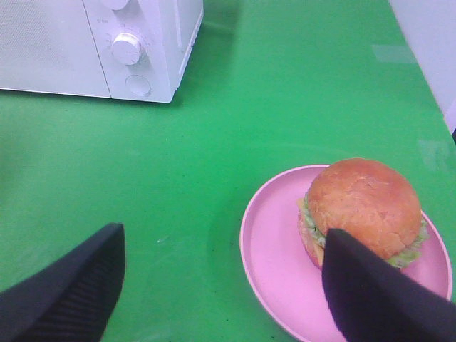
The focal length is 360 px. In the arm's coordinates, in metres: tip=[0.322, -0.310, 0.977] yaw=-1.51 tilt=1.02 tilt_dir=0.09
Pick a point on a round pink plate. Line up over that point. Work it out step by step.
Round pink plate: pixel (271, 246)
Going straight down, the gripper lands: below the image
Gap right in the image ≈ 0.035 m
Gap up in the image ≈ 0.116 m
Image right, in the arm's axes = (cos(yaw), sin(yaw)) = (cos(-1.51), sin(-1.51)) = (0.061, -0.998)
Image up, in the arm's axes = (-sin(yaw), cos(yaw)) = (0.998, 0.061)
Move = gap right × image right + gap up × image up = 0.035 × (0.061, -0.998) + 0.116 × (0.998, 0.061) = (0.118, -0.028) m
Target = tip + move = (0.322, -0.310) + (0.118, -0.028) = (0.440, -0.338) m
Length of the move = √(0.118² + (-0.028)²) = 0.121 m
Lined up before moving (within 0.02 m)? 0.121 ≥ 0.02, so no
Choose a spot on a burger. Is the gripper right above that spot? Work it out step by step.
Burger: pixel (363, 204)
Going straight down, the gripper lands: below the image
Gap right in the image ≈ 0.107 m
Gap up in the image ≈ 0.114 m
Image right, in the arm's axes = (cos(yaw), sin(yaw)) = (cos(-1.51), sin(-1.51)) = (0.061, -0.998)
Image up, in the arm's axes = (-sin(yaw), cos(yaw)) = (0.998, 0.061)
Move = gap right × image right + gap up × image up = 0.107 × (0.061, -0.998) + 0.114 × (0.998, 0.061) = (0.120, -0.100) m
Target = tip + move = (0.322, -0.310) + (0.120, -0.100) = (0.442, -0.410) m
Length of the move = √(0.120² + (-0.100)²) = 0.156 m
Lined up (within 0.02 m)? 0.156 ≥ 0.02, so no
